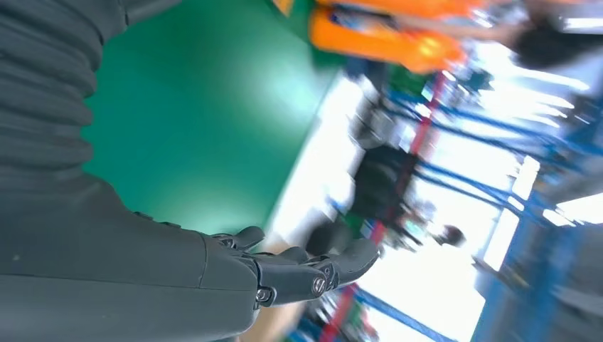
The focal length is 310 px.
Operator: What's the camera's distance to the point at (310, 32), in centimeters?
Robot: 62.9 cm.
